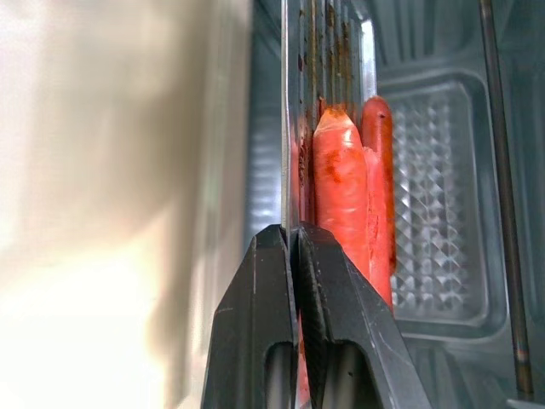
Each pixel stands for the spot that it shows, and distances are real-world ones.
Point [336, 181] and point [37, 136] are 4.6 inches apart.
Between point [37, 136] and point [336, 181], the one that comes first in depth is point [336, 181].
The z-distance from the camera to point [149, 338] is 6.6 inches.
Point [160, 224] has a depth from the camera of 7.0 inches.
